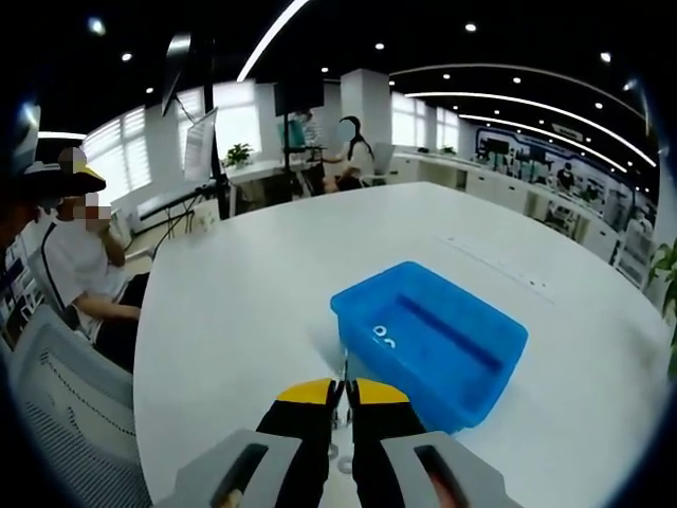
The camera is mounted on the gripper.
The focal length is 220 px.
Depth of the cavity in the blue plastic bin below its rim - 4.9 cm
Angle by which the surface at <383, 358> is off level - 89 deg
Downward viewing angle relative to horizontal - 29 deg
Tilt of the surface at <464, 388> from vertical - 90 deg
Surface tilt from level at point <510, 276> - 0 deg
